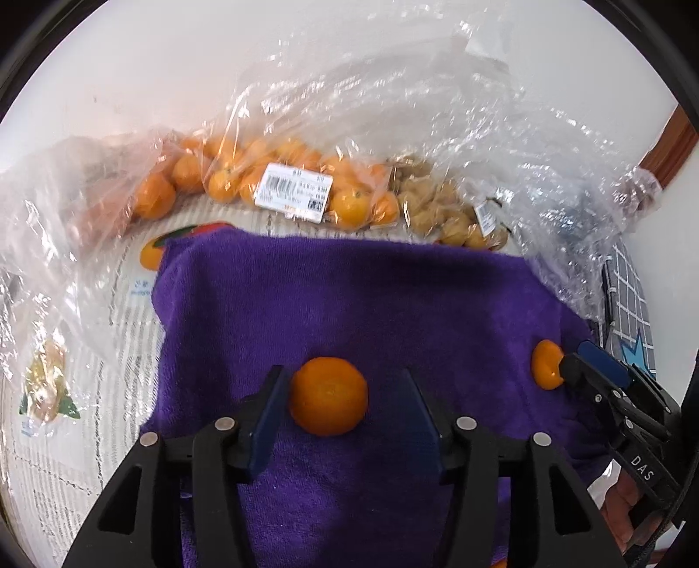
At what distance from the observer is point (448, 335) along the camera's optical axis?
0.599ft

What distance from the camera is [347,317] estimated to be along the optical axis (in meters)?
0.173

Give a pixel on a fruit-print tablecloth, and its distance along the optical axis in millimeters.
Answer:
(129, 364), 130 millimeters

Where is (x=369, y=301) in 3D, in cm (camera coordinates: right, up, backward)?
(1.6, 0.1, -18.0)

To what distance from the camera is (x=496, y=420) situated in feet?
0.514

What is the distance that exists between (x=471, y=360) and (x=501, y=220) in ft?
0.425

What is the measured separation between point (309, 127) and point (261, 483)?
25.8cm

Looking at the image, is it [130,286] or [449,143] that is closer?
[130,286]

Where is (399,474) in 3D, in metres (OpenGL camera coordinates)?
(0.032, -0.099, -0.131)

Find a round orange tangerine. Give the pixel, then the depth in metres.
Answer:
(328, 395), 0.120 metres

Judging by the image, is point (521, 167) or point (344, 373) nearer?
point (344, 373)

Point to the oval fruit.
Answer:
(545, 365)

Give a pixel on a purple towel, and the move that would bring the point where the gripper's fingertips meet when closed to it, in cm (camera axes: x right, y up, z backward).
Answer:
[371,306], offset (1.8, 3.3, -4.9)

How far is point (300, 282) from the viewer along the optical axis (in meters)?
0.164

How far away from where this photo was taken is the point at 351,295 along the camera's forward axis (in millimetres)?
176

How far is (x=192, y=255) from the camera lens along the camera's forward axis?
0.446 feet

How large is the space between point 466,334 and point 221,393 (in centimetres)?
17.0

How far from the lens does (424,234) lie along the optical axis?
0.225 m

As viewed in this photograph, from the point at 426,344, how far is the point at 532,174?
194 mm

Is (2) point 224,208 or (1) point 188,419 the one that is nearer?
(1) point 188,419

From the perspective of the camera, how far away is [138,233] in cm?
17.2
